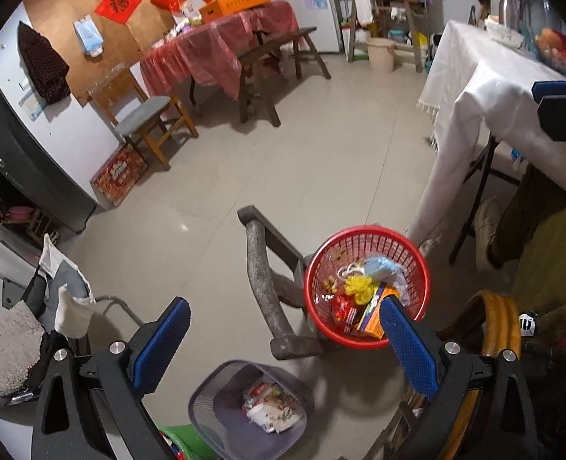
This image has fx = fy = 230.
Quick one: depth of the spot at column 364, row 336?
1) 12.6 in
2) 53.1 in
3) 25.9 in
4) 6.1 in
1
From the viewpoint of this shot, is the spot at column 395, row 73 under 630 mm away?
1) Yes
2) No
2
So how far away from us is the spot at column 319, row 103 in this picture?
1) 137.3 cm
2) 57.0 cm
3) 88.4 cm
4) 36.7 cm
1
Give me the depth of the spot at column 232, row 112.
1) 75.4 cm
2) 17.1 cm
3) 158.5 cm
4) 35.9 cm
3
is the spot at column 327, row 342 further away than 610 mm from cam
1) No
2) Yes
1
